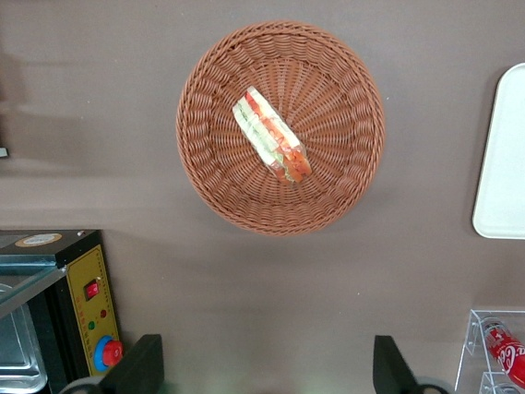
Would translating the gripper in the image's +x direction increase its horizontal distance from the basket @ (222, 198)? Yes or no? yes
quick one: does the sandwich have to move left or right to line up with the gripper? right
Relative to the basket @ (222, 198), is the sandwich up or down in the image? up
